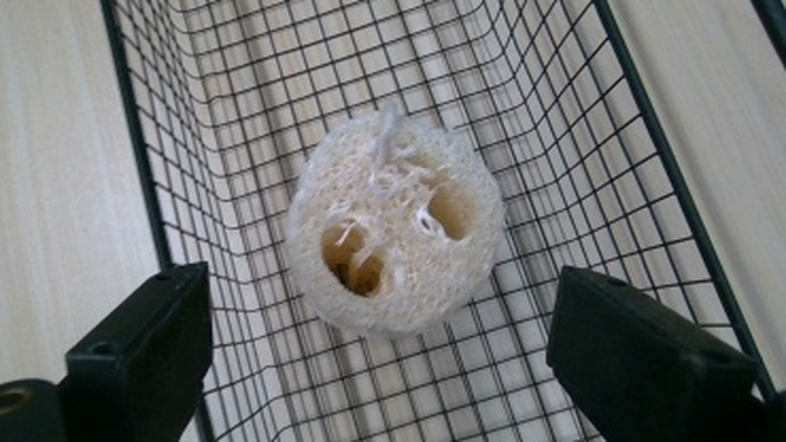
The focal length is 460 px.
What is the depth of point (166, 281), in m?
0.09
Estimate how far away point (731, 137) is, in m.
0.20
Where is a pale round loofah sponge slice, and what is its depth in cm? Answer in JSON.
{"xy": [396, 241], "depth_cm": 12.9}
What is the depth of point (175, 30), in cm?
23.4
